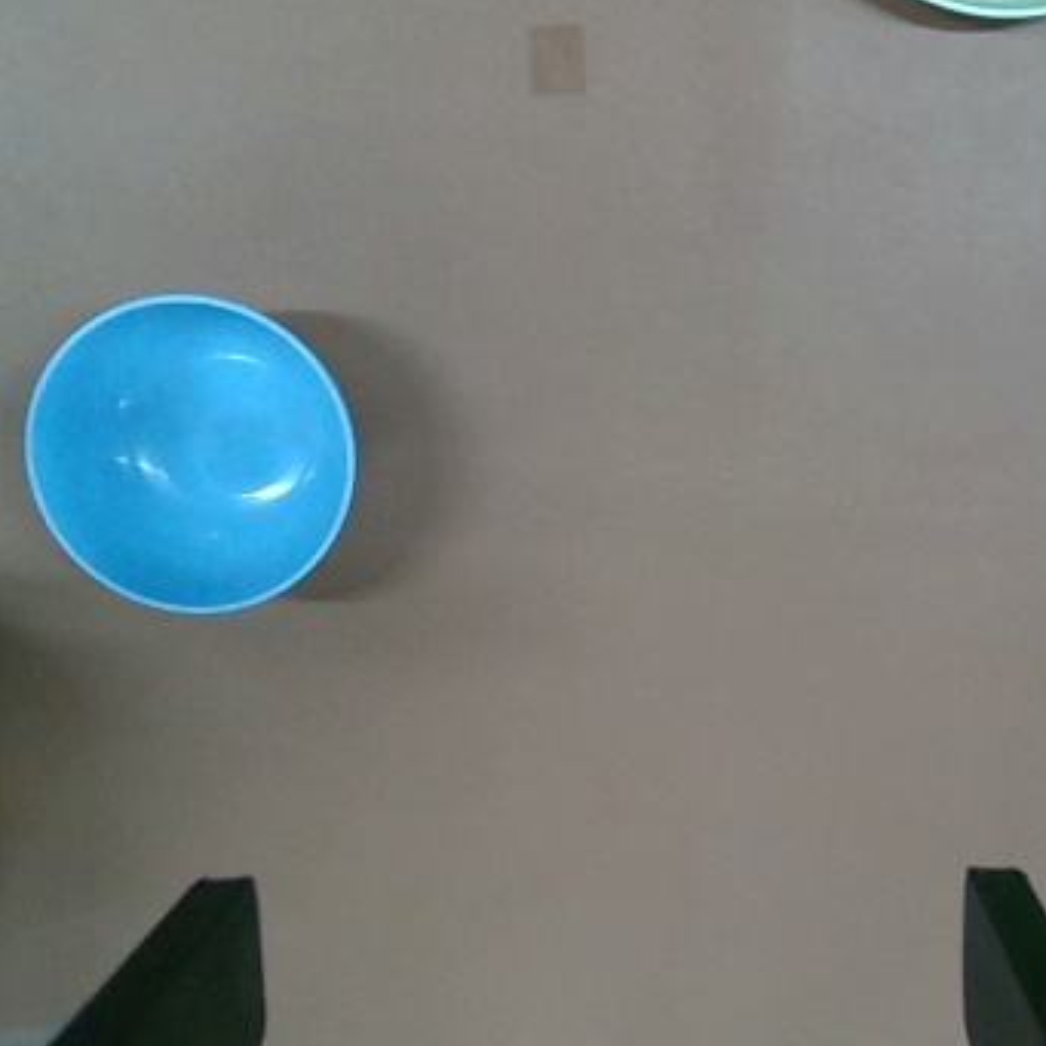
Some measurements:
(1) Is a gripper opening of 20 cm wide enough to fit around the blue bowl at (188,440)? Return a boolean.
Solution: true
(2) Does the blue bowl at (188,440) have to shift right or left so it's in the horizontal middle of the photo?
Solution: right
